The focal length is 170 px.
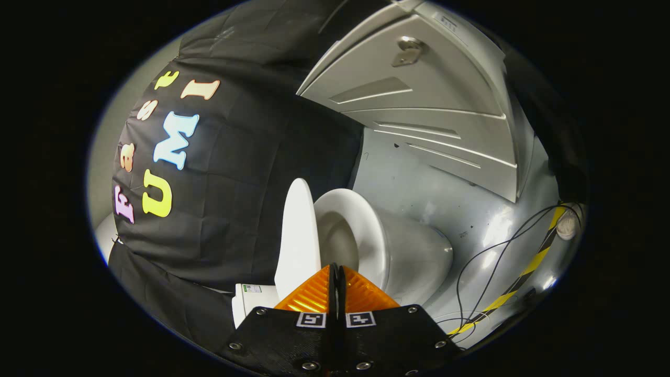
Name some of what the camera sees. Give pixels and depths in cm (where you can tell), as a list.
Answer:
- grey panelled door (419, 110)
- white toilet (397, 251)
- white cistern (251, 301): 35.3 cm
- metal latch (408, 52)

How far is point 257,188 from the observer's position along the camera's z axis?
2.907ft

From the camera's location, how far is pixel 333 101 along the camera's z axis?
0.296m

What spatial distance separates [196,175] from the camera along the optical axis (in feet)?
2.339

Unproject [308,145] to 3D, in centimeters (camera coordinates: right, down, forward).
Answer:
(-19.5, -33.8, 96.9)

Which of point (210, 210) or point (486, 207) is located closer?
point (486, 207)

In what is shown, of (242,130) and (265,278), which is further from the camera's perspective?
(265,278)

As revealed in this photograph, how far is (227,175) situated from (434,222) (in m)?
1.031

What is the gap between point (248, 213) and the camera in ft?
2.908

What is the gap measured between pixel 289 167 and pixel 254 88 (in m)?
0.629

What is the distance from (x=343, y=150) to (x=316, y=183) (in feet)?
1.005

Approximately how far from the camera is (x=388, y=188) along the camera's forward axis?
813mm

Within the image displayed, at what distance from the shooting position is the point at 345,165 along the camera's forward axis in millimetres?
1107

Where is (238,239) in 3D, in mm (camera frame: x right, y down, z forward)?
(-617, 303, 878)

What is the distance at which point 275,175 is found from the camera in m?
0.917

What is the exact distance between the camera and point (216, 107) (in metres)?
0.666

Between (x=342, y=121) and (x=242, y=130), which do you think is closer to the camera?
(x=242, y=130)

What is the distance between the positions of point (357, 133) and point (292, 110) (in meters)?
0.487
